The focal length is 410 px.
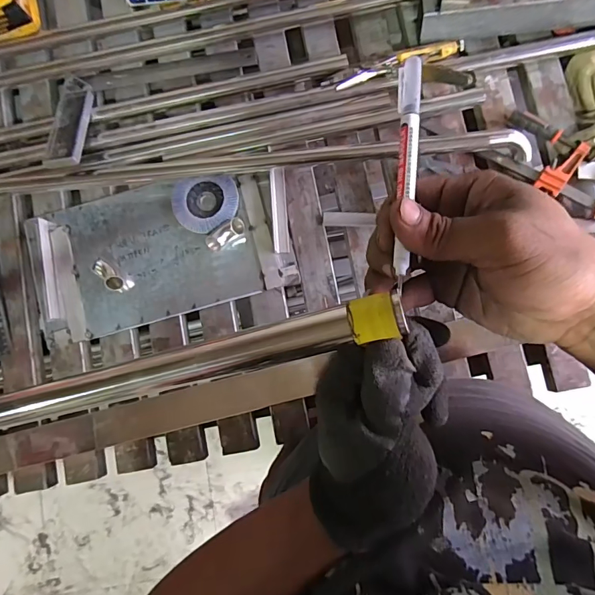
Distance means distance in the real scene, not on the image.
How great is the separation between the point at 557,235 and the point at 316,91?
0.48m

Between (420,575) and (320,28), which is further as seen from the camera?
(320,28)

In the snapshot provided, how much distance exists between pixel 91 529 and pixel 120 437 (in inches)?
45.22

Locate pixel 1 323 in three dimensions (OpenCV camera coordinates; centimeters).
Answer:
(-42.9, 3.8, 60.3)

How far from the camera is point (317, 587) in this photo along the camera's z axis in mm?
283

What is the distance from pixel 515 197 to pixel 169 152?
509 millimetres

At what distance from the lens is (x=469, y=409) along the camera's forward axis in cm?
35.0

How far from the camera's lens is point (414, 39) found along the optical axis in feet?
2.03

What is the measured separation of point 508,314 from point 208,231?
432mm

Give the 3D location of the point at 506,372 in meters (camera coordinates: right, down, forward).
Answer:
(0.280, 0.100, 0.543)

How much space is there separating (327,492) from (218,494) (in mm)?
1300

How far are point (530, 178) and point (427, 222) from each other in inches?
16.82

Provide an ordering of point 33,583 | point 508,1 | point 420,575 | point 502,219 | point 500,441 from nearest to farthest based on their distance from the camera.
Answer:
point 502,219 < point 420,575 < point 500,441 < point 508,1 < point 33,583

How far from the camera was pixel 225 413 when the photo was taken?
0.58 metres

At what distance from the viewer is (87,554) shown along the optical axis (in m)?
1.44

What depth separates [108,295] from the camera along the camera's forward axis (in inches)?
23.71

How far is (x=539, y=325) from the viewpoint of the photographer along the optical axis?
241 mm

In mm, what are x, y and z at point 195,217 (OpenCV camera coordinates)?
(-144, -113, 581)

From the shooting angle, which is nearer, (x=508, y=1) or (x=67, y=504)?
(x=508, y=1)

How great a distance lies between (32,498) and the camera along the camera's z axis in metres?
1.47

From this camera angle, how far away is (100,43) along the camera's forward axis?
64.5 cm

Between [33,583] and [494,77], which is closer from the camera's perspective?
[494,77]

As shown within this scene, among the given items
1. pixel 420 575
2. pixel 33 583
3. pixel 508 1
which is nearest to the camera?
pixel 420 575
